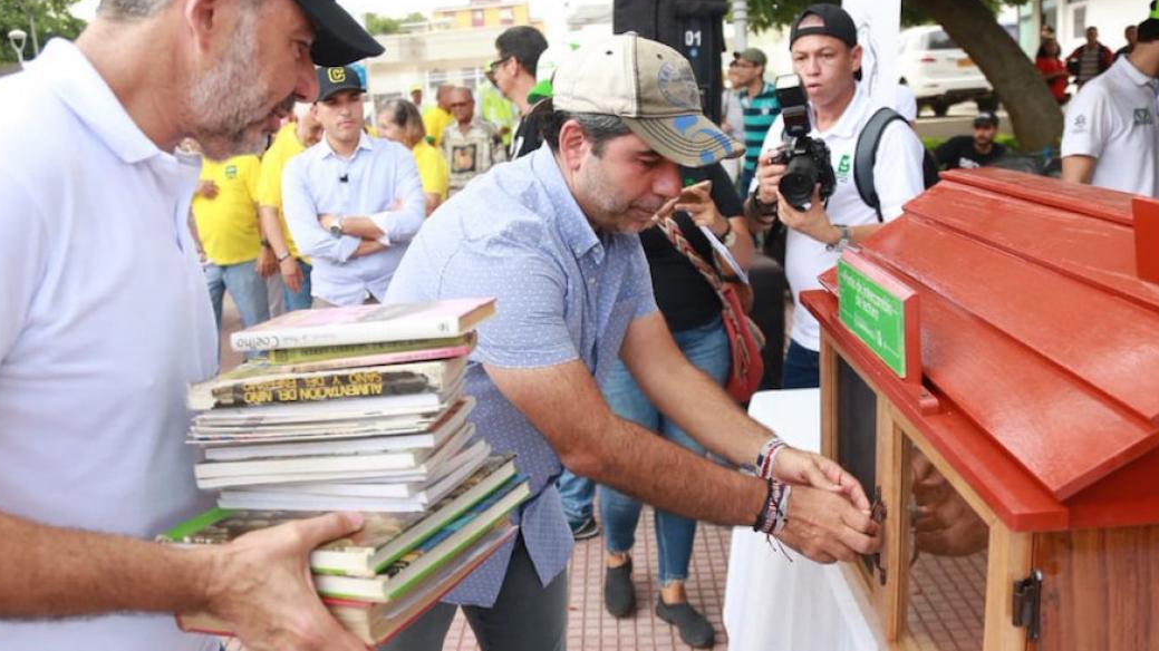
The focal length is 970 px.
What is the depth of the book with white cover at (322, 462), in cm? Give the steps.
Edges: (197, 483), (485, 444)
Actual size ≈ 31.4 cm
Size in pixels = sqrt((485 - 197)^2 + (483 - 444)^2) = 291 px
Depth = focal length * actual size / size in pixels = 970 * 31.4 / 291 = 104.7 cm
